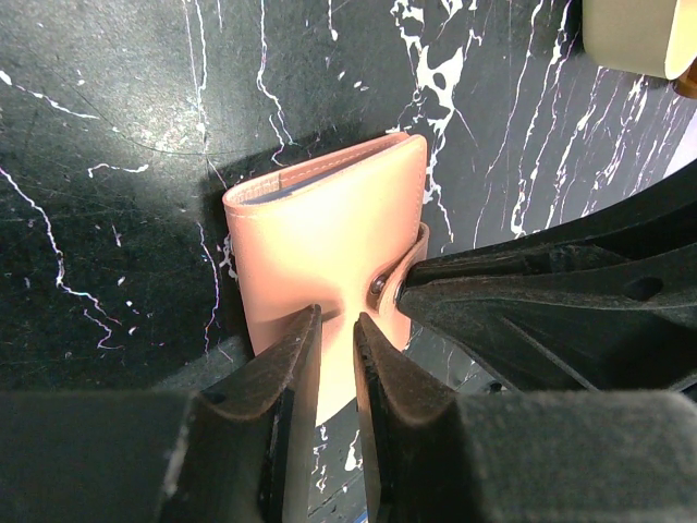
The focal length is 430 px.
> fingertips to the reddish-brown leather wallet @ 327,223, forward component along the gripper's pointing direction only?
1.0 centimetres
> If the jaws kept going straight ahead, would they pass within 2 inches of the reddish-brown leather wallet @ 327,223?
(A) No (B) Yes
(B) Yes
